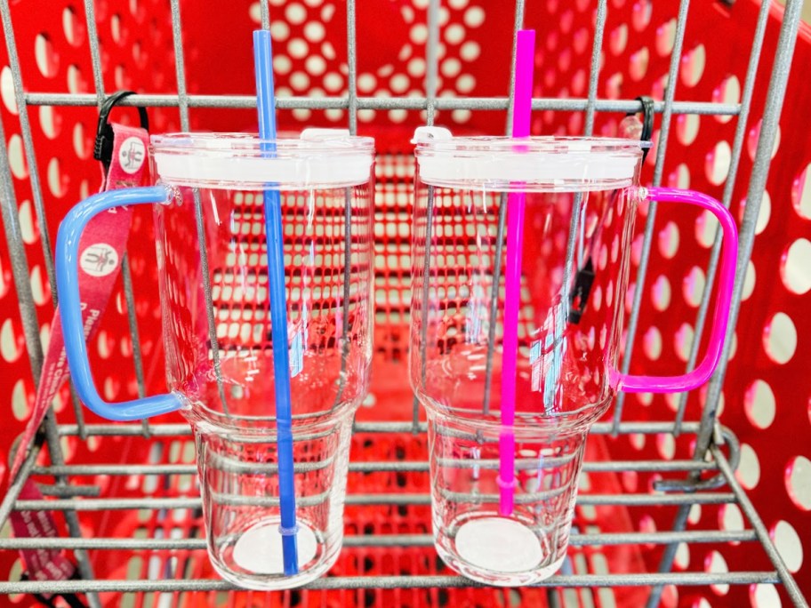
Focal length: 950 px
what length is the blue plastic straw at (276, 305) I'd say 0.24 metres.
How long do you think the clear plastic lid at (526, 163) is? It comes to about 0.10 metres.
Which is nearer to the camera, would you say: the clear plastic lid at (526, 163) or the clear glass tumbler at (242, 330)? Should be the clear plastic lid.
